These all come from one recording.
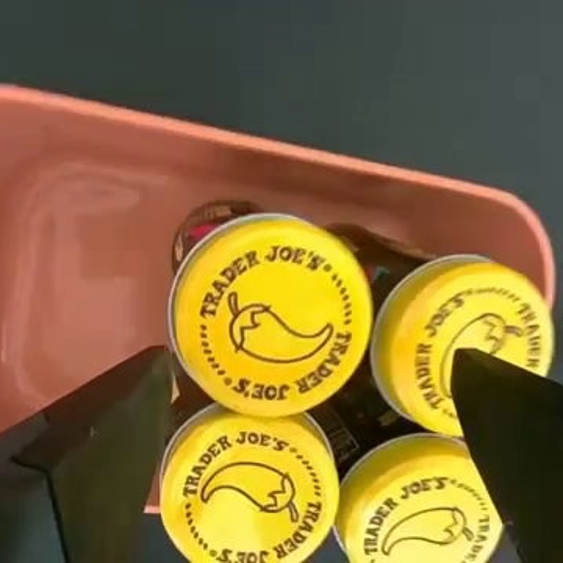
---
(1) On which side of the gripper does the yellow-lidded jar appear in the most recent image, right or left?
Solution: Right.
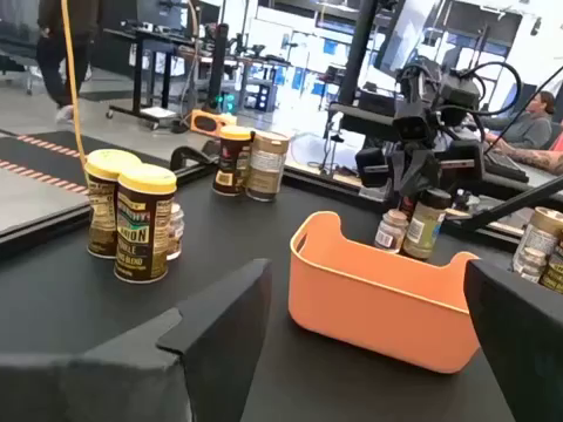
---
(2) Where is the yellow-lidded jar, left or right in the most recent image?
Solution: Left.
